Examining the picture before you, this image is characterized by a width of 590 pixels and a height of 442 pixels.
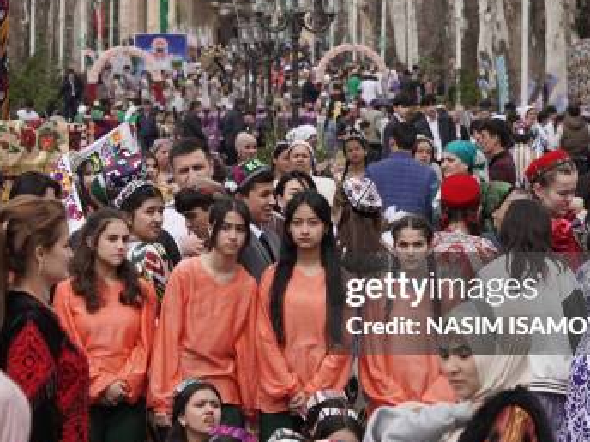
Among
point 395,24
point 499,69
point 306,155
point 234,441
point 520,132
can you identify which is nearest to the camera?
point 234,441

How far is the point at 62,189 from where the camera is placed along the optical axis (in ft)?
46.9

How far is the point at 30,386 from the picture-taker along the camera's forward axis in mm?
7374

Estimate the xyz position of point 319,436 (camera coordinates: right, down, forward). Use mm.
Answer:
(93, 803, 10040)

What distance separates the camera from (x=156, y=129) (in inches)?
1429

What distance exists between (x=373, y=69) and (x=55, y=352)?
176ft

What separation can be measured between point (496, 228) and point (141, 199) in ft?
6.83

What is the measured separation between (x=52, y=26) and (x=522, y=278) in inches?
2031

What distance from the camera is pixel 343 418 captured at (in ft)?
33.1

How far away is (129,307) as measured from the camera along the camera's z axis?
10493 mm

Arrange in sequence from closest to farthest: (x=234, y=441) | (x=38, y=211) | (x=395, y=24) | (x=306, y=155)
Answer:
1. (x=38, y=211)
2. (x=234, y=441)
3. (x=306, y=155)
4. (x=395, y=24)

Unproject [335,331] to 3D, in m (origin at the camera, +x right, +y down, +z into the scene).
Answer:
(0.16, 0.44, 10.63)

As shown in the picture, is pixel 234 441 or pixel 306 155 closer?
pixel 234 441

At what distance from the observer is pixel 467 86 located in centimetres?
4527

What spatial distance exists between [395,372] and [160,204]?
1897 millimetres

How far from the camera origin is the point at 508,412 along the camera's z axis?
6838 mm

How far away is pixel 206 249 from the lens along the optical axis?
37.6 ft

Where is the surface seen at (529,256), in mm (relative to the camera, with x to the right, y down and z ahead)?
(876, 131, 10073)

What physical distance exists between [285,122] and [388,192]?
70.0 ft

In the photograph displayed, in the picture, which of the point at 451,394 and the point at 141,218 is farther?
the point at 141,218

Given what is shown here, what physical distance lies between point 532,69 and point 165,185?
28.6 meters

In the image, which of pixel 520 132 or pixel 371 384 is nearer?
pixel 371 384

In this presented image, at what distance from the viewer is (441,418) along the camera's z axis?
678 cm
